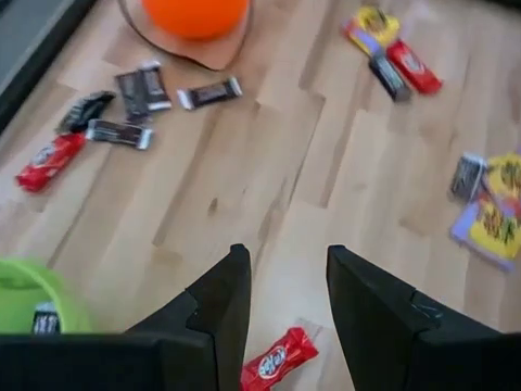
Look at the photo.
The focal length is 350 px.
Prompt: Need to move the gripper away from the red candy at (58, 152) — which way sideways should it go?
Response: right

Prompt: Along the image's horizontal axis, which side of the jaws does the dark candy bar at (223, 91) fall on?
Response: left

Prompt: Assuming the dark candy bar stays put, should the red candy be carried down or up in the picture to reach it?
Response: up

